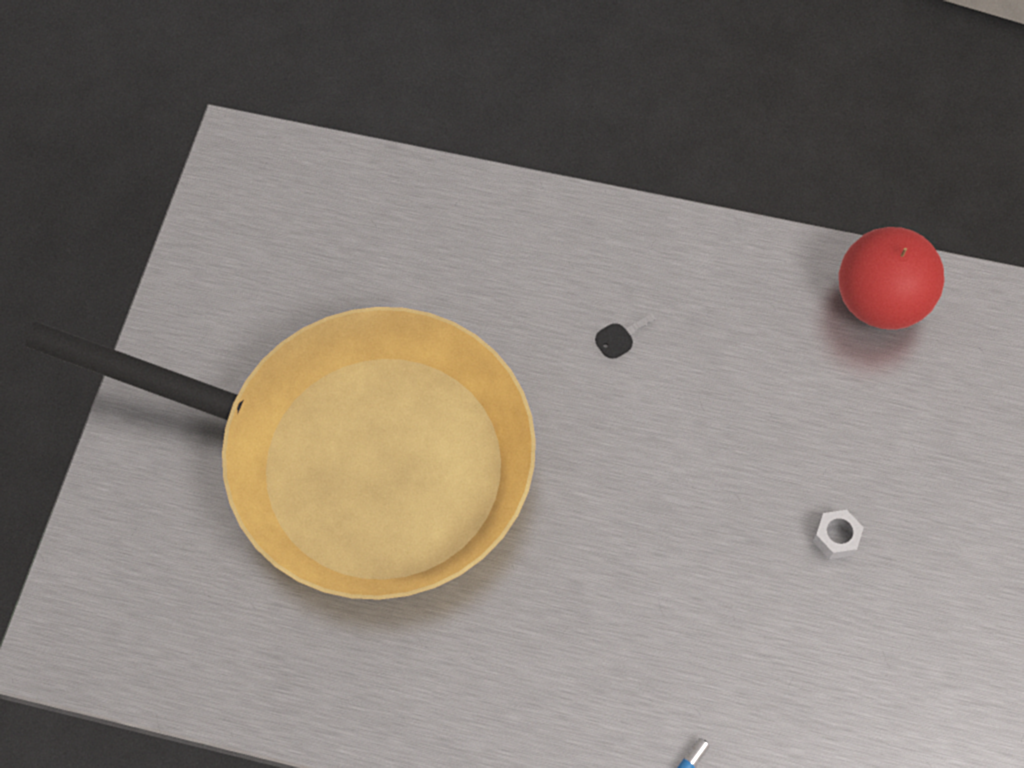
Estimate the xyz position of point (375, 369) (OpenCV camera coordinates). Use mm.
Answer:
(-111, -12, 1193)

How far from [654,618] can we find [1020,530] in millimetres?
295

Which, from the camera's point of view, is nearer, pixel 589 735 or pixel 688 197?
pixel 589 735

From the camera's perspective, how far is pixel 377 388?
1.187 metres

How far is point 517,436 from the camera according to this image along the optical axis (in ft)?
3.749

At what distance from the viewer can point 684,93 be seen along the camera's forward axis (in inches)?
81.20

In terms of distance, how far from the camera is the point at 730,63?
6.833 ft

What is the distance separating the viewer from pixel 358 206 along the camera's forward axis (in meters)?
1.260

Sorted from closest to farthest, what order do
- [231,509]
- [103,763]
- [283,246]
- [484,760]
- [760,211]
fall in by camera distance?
[484,760], [231,509], [283,246], [103,763], [760,211]

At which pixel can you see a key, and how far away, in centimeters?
[619,337], 120.5 centimeters

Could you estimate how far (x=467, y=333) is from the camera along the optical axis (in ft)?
3.808

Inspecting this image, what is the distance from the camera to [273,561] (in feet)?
3.563

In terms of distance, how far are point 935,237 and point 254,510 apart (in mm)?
1177

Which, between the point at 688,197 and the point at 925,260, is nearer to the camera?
the point at 925,260

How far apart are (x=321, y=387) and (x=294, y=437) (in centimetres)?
4.8

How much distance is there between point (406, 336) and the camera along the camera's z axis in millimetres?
1183

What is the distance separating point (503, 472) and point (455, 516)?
51mm

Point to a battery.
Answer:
[695, 754]

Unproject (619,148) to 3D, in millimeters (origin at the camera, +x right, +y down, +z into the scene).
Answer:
(149, -325, 2027)
